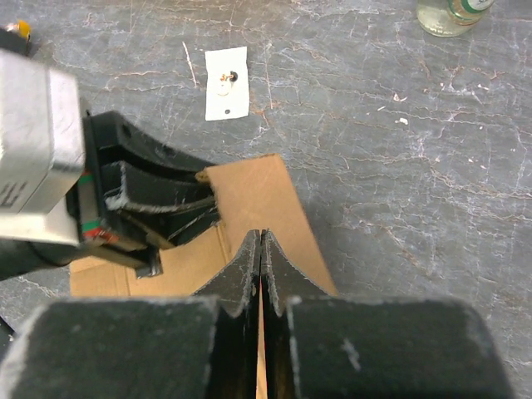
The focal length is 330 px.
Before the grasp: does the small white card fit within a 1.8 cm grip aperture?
No
